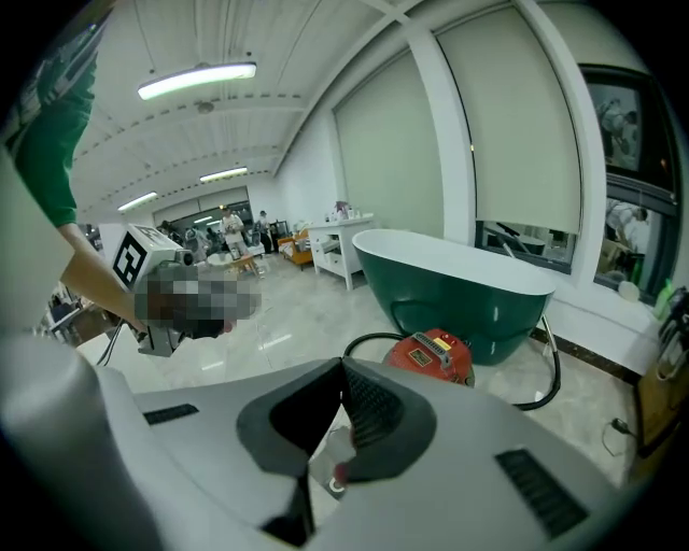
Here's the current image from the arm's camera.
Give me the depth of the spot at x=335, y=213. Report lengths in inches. About 89.3 in.
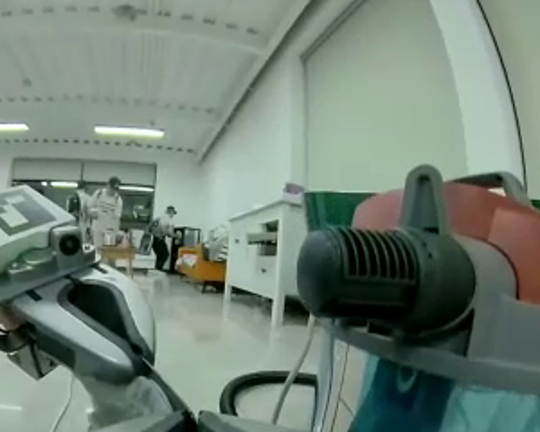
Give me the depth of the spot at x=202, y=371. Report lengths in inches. About 29.8 in.
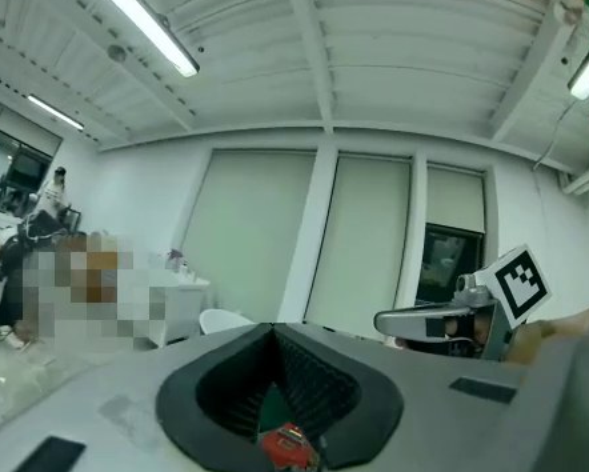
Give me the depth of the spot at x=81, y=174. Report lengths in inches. About 122.8 in.
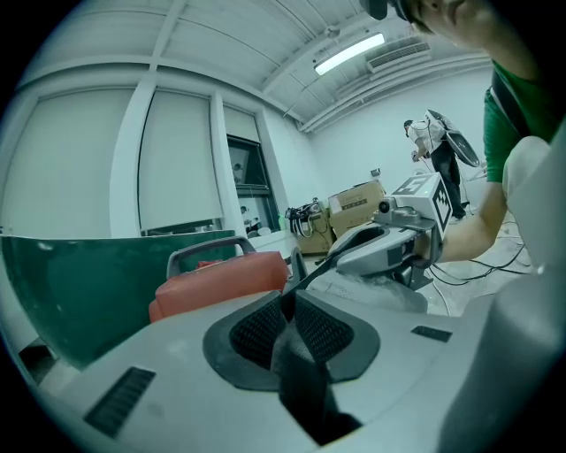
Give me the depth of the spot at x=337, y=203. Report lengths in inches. About 51.0 in.
